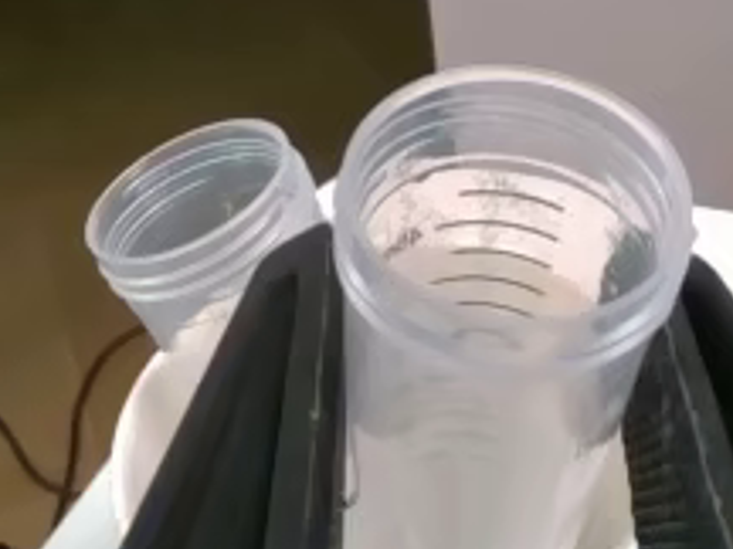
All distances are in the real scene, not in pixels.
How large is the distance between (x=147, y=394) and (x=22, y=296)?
1.453 meters

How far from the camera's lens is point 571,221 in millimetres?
118

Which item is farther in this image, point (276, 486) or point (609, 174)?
point (609, 174)

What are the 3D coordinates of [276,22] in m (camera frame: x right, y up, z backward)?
(-0.162, 0.455, -2.000)

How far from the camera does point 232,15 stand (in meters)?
2.041

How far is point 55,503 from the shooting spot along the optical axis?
1.263 m

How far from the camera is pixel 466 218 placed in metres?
0.121

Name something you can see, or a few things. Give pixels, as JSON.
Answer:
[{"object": "emptied tube", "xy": [514, 333]}]

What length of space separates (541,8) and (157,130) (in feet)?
3.189

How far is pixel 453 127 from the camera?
0.378ft

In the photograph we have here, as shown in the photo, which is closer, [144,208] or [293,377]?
[293,377]

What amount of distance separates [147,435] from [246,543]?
7.1 cm

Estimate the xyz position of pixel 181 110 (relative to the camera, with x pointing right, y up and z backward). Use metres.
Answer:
(-0.306, 0.272, -1.831)

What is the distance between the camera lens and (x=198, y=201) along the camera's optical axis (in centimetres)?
15.1

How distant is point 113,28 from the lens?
6.789 feet

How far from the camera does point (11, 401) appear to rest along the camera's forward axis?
1394mm

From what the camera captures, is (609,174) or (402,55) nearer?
(609,174)

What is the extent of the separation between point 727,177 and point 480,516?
102.1cm
